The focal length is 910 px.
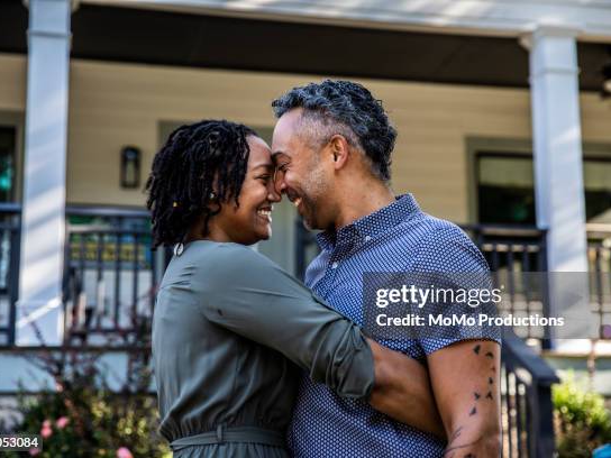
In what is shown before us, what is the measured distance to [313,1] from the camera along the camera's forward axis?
25.6ft

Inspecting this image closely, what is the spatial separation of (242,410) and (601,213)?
28.8 feet

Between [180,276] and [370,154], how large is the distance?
569mm

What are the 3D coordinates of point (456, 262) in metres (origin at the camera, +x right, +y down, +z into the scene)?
(0.34, 0.07, 2.03)

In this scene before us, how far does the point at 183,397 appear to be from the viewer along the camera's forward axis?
2.09 meters

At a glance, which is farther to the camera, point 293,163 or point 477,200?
point 477,200

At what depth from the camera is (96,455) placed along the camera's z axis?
5.45 metres

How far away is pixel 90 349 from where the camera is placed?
620cm

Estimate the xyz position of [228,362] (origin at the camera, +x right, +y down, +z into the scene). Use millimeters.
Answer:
(-177, 306, 2081)

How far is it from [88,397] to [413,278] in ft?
13.6

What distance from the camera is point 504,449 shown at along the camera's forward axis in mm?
6359

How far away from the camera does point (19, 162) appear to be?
8.75 m

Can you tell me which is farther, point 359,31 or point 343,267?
point 359,31

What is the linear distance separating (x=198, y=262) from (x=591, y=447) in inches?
200

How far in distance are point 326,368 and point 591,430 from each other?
5.26m

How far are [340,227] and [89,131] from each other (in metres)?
7.19

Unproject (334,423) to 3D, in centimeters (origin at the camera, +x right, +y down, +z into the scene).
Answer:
(7, 44, 207)

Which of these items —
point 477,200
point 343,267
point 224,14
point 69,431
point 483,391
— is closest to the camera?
point 483,391

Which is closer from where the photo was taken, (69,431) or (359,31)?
(69,431)

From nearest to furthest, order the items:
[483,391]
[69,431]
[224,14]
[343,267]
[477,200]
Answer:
[483,391], [343,267], [69,431], [224,14], [477,200]

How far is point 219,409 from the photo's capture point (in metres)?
2.08

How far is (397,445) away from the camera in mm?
1991

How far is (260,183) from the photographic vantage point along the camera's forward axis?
2376 mm
